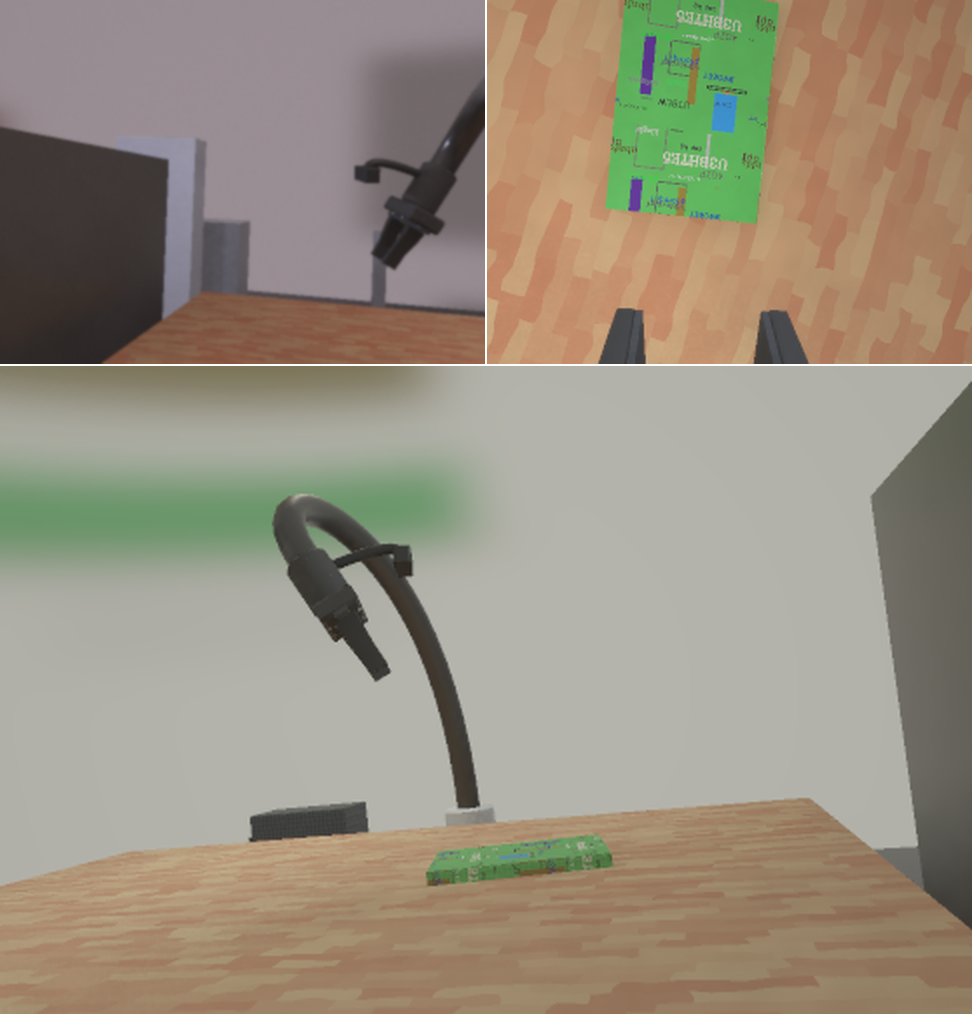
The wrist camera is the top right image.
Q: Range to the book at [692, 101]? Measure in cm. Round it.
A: 36
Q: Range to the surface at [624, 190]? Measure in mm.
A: 337
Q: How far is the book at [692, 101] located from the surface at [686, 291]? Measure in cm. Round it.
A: 17
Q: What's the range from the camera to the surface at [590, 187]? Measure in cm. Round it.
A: 34
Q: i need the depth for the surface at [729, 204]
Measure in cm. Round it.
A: 36
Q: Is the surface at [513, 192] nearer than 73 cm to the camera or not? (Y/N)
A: Y
